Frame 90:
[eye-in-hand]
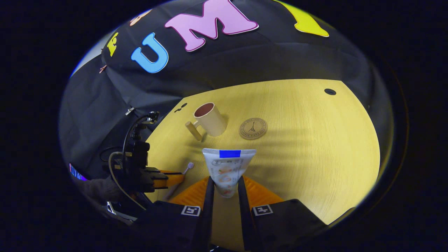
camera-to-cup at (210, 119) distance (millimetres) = 334
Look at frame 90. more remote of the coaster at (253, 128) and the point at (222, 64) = point at (222, 64)
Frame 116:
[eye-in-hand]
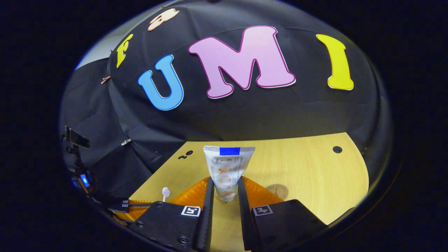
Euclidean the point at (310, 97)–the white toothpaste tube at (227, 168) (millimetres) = 448
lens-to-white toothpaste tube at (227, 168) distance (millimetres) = 118
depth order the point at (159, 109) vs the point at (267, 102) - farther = point at (159, 109)
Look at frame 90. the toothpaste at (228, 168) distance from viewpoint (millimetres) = 116
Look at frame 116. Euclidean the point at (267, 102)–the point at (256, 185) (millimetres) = 389
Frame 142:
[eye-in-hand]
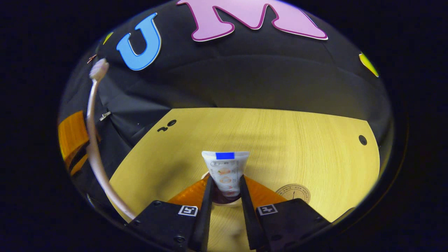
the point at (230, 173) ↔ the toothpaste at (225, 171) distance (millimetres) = 7
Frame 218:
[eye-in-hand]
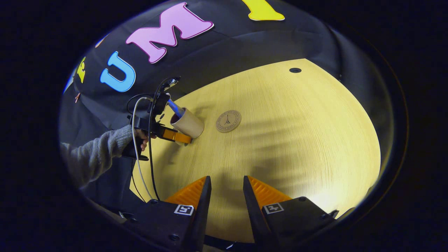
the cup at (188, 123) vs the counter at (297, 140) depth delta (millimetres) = 134
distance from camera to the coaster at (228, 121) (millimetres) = 352
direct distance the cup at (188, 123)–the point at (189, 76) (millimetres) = 359
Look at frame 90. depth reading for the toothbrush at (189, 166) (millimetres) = 317
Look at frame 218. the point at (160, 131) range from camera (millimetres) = 276
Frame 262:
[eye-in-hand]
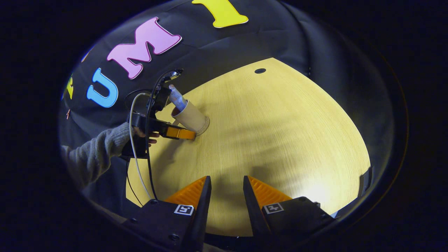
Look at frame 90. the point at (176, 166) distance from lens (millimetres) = 351
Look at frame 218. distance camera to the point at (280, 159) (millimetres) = 206
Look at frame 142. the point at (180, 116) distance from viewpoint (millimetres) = 539
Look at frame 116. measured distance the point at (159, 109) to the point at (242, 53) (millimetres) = 584
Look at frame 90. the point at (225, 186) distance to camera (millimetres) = 129
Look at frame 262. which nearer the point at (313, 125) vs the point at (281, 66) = point at (313, 125)
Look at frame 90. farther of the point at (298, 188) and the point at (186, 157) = point at (186, 157)
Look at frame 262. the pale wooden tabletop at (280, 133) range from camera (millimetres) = 233
